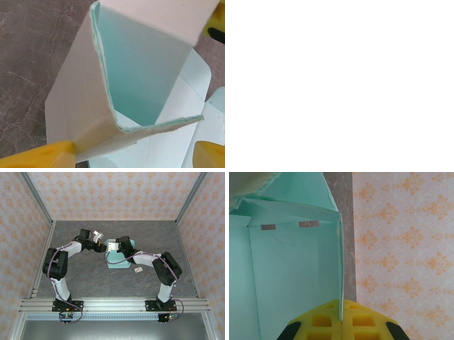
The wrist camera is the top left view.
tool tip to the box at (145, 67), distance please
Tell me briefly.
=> The distance separating the box at (145, 67) from the fingertips is 3.9 centimeters.
